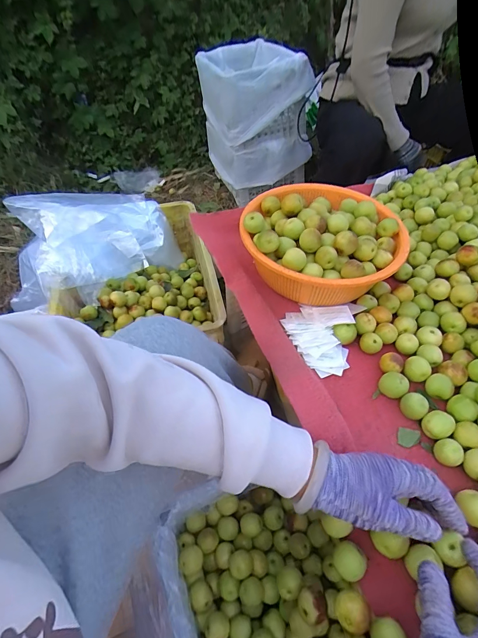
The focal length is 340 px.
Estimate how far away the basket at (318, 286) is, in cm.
56.8
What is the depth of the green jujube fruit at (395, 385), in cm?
45.2
